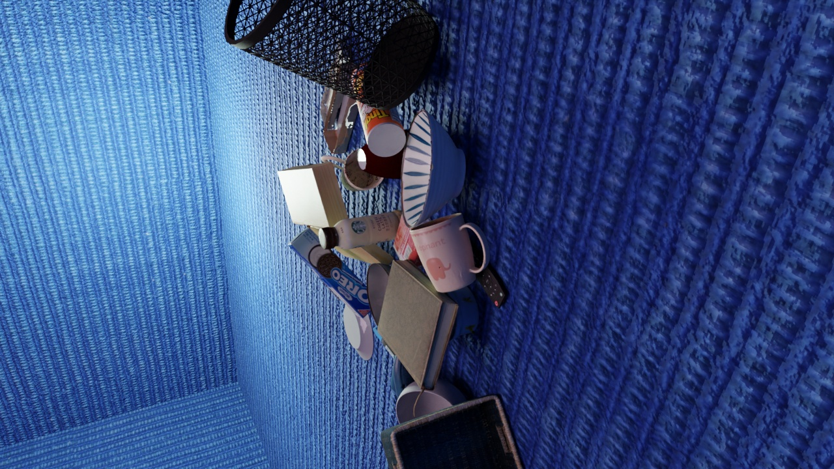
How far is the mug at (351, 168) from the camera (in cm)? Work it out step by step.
Edges: (320, 158), (382, 180)
Actual size: about 13.1 cm
Apparent size = sqrt((382 - 320)^2 + (180 - 158)^2) = 66 px
Focal length: about 600 px
Depth = focal length * actual size / apparent size = 600 * 13.1 / 66 = 119.1 cm
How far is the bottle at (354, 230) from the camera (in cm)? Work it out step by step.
Edges: (319, 239), (398, 226)
Actual size: about 14.9 cm
Apparent size = sqrt((398 - 319)^2 + (239 - 226)^2) = 80 px
Depth = focal length * actual size / apparent size = 600 * 14.9 / 80 = 111.8 cm
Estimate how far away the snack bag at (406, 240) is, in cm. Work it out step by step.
Edges: (402, 214), (419, 266)
Actual size: about 9.8 cm
Apparent size = sqrt((419 - 402)^2 + (266 - 214)^2) = 55 px
Depth = focal length * actual size / apparent size = 600 * 9.8 / 55 = 106.9 cm
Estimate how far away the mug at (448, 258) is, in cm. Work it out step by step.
Edges: (440, 217), (465, 287)
Actual size: about 11.0 cm
Apparent size = sqrt((465 - 440)^2 + (287 - 217)^2) = 74 px
Depth = focal length * actual size / apparent size = 600 * 11.0 / 74 = 89.2 cm
